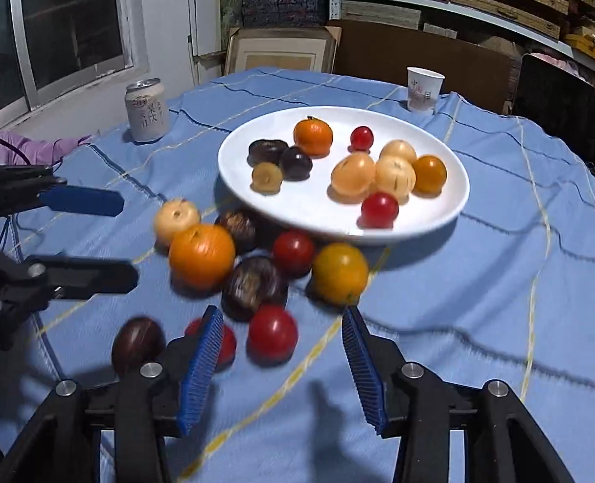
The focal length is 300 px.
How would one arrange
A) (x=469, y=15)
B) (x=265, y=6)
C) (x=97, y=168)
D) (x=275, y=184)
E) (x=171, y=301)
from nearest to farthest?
(x=171, y=301) → (x=275, y=184) → (x=97, y=168) → (x=469, y=15) → (x=265, y=6)

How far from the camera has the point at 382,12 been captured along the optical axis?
107.8cm

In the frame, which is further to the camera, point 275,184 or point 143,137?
point 143,137

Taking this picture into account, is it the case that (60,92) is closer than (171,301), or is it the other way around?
(171,301)

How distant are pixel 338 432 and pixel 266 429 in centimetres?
3.7

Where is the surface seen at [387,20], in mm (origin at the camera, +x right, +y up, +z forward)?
(439, 1034, 1094)

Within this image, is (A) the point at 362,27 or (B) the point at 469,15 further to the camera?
(A) the point at 362,27

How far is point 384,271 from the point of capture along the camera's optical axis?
0.732 feet

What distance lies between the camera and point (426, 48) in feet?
3.453

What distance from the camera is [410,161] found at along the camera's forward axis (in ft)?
0.924

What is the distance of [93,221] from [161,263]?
112 mm

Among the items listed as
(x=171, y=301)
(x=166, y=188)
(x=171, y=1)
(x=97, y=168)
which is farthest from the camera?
(x=171, y=1)

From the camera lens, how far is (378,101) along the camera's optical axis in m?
0.542

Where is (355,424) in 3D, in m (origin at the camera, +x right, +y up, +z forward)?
(0.032, -0.097, 0.137)

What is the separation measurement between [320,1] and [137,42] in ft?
3.120

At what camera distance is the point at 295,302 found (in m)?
0.201

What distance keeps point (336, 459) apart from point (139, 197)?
11.57 inches

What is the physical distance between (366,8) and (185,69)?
3.248 feet

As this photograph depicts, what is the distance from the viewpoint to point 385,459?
122 millimetres

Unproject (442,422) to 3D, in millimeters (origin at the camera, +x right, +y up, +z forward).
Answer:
(35, -43, 56)

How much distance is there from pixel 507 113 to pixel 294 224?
135.7 cm

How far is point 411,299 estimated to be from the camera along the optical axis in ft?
0.665

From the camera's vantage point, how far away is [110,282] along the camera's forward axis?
0.383 ft
